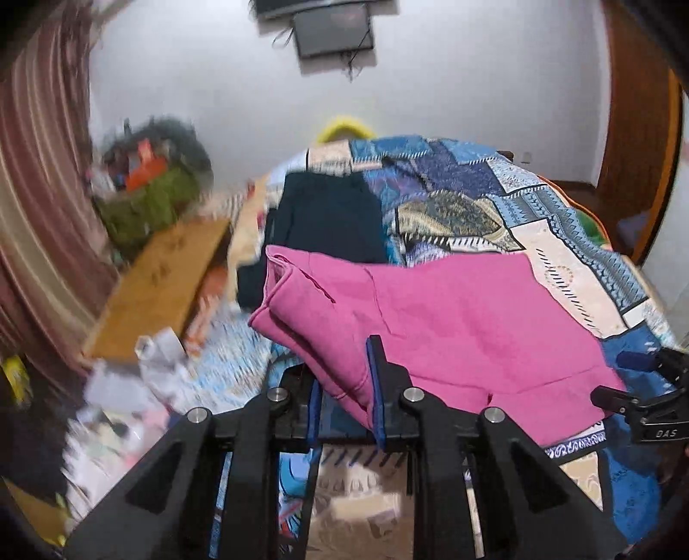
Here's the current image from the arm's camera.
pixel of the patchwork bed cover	(x=560, y=241)
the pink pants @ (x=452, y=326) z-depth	18 centimeters.
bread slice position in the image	No bread slice in view.
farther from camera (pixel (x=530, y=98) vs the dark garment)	Pixel (x=530, y=98).
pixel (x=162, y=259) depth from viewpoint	64 centimeters.
